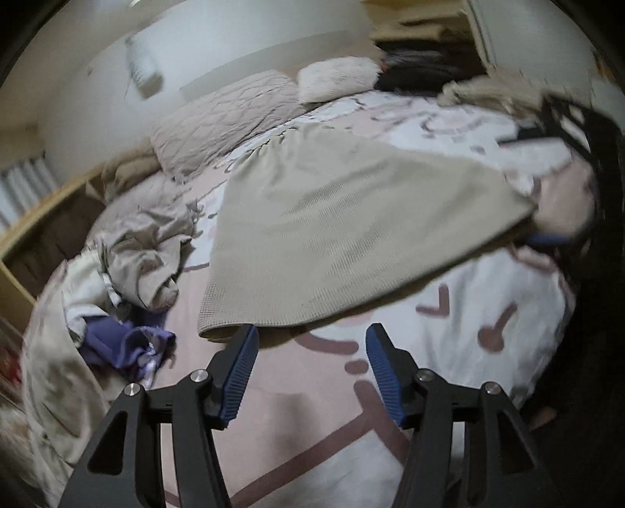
How far apart are point (433, 349) and point (330, 392) in real space, point to point in inches? Roughly is fine. 3 inches
Range to point (349, 117) in inches? Roughly is fine. 22 inches
Point (330, 392) or point (183, 177), farther from camera? Point (183, 177)
How far does the camera sit from point (307, 199) in inches? Roughly is fine. 11 inches
How far away does point (333, 348) sit from the point where this was shot in inches? Roughly is fine. 6 inches
From the camera, how far is point (222, 292) in inches? Roughly is fine. 8 inches
